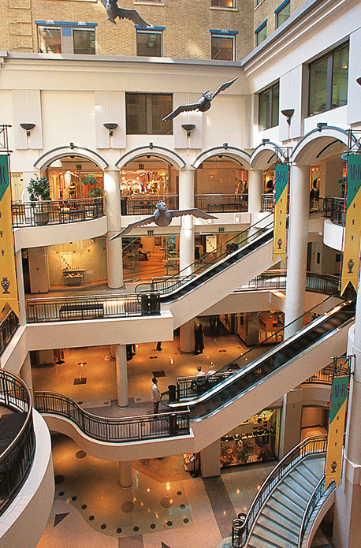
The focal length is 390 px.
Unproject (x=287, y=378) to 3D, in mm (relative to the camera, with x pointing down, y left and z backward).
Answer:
(3015, -3101, -11675)

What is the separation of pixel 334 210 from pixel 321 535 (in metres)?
9.59

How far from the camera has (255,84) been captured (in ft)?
51.5

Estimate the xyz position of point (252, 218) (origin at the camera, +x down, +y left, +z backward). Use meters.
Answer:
(-2.66, -3.36, -17.98)

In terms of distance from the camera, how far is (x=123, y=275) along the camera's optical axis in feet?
62.3

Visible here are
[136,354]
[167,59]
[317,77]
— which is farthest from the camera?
[136,354]

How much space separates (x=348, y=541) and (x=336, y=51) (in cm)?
1314

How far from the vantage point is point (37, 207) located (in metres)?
13.0

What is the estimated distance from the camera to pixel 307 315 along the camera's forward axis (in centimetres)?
1286

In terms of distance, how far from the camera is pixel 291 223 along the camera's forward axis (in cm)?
1309

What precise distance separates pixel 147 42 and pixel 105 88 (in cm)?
313

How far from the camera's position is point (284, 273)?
17061mm

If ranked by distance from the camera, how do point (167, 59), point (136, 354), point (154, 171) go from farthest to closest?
point (154, 171), point (136, 354), point (167, 59)

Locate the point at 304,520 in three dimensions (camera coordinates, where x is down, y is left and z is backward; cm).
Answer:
(653, -329, -1102)

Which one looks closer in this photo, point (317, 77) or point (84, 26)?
point (317, 77)

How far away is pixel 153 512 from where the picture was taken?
1243 cm

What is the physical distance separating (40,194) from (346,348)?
1108 cm

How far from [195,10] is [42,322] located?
1449 cm

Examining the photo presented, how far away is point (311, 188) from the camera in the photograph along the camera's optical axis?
20.1 meters

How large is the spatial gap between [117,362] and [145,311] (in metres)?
2.12

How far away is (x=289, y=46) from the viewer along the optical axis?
1218cm

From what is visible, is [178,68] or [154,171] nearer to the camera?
[178,68]

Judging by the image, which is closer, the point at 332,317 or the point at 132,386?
the point at 332,317
